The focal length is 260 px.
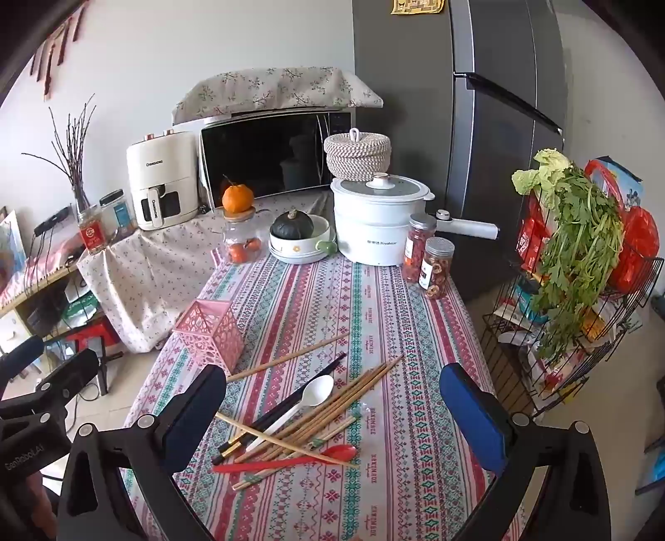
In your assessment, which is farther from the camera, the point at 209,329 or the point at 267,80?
the point at 267,80

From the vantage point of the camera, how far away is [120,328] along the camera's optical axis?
0.68m

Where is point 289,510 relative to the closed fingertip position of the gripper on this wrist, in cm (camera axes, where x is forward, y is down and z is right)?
(8.4, 21.6, -5.4)

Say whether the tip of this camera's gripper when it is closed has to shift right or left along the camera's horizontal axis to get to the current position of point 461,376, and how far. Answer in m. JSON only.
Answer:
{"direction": "right", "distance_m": 0.051}

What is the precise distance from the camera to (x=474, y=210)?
650 mm

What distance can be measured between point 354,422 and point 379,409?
0.131 feet

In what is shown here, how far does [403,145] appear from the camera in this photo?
73.6 centimetres

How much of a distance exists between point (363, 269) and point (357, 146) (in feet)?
0.95

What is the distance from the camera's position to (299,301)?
0.52 meters

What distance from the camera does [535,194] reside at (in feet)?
1.17

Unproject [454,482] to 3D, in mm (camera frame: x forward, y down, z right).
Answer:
(224, 231, 147)

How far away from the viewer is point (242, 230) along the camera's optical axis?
24.02 inches

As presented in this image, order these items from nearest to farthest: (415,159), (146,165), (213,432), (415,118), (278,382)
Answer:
(213,432), (278,382), (146,165), (415,118), (415,159)

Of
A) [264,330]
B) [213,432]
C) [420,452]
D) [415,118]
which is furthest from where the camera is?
[415,118]

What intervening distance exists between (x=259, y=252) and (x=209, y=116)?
40.0 cm

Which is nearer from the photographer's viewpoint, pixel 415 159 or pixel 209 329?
pixel 209 329

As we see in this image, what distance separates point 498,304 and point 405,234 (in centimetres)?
30.9

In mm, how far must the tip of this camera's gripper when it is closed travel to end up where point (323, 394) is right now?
239

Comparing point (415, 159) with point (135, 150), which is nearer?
point (135, 150)

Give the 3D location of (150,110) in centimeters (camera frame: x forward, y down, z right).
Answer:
(58.6, -68.4, -69.4)

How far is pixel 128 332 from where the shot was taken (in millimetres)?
683

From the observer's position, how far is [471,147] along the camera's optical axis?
1.688ft

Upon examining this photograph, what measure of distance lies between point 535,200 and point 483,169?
0.895 feet

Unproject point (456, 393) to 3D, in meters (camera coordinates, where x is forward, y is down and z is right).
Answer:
(0.091, 0.041, 0.050)

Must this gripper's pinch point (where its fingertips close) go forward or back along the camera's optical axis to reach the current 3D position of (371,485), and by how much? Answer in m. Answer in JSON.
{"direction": "forward", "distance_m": 0.110}

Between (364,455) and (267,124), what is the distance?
30.11 inches

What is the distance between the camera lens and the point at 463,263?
78.1 centimetres
